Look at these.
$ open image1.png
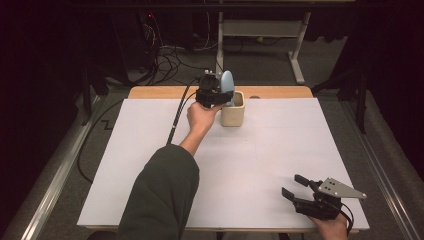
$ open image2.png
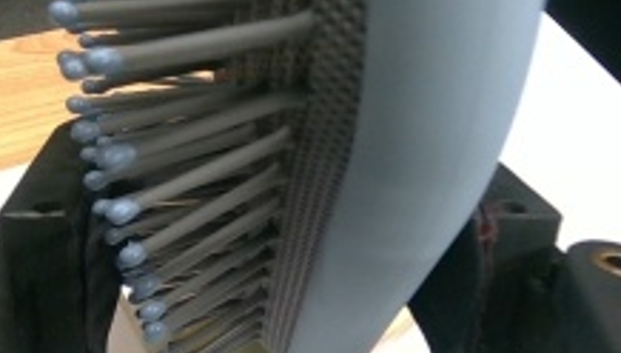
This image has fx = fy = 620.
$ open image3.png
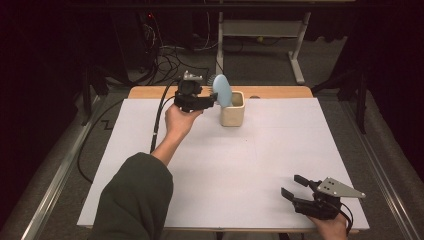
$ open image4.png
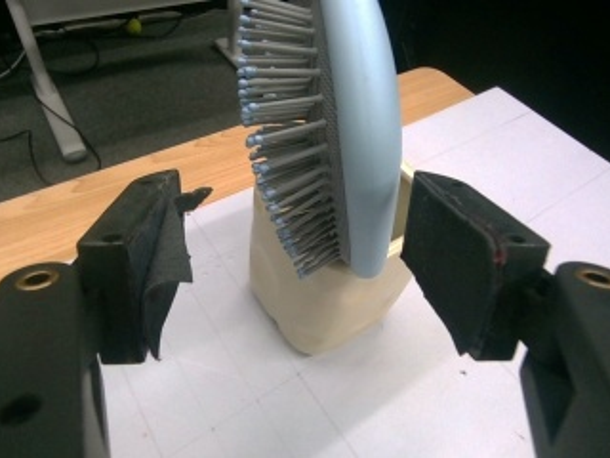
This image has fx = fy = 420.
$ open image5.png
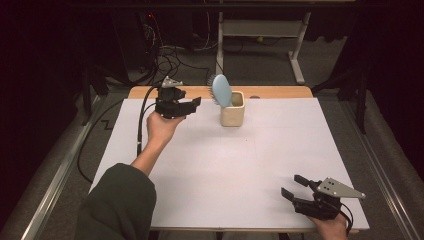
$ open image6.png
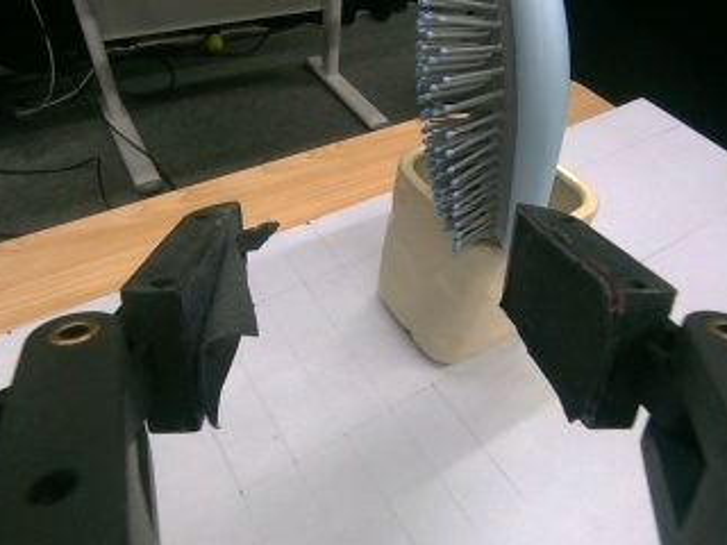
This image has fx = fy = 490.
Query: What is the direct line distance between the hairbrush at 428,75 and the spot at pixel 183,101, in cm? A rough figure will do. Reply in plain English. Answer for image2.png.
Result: It comes to 3 centimeters.
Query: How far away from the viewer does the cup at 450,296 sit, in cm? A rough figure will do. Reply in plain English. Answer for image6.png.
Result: It's roughly 25 centimeters from the lens.
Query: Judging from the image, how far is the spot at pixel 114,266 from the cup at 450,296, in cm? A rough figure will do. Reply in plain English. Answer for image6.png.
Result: Around 24 centimeters.
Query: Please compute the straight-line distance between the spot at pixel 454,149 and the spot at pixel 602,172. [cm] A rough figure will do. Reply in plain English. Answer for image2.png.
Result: About 35 centimeters apart.
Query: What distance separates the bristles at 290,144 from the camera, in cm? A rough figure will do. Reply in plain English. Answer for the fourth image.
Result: That's 13 centimeters.
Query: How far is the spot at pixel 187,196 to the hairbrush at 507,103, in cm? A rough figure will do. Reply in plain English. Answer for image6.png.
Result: The distance is about 31 centimeters.
